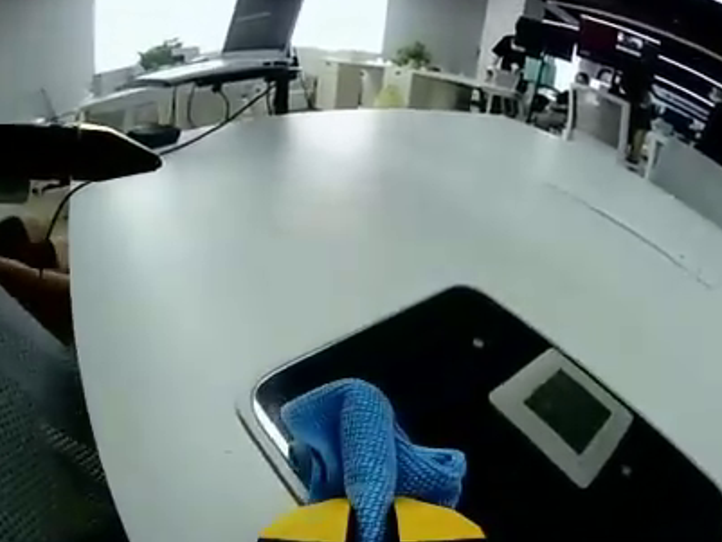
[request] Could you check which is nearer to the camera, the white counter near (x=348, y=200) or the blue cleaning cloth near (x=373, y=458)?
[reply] the blue cleaning cloth
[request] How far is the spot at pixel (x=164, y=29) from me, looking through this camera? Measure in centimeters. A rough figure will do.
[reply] about 285 cm
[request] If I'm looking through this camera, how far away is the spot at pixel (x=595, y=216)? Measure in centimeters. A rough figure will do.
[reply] about 44 cm
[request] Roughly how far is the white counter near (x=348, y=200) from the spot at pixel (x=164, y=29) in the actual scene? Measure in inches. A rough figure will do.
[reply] about 155 in
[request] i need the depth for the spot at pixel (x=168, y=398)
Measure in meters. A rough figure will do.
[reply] about 0.15 m
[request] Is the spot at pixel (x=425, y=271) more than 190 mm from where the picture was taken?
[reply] yes
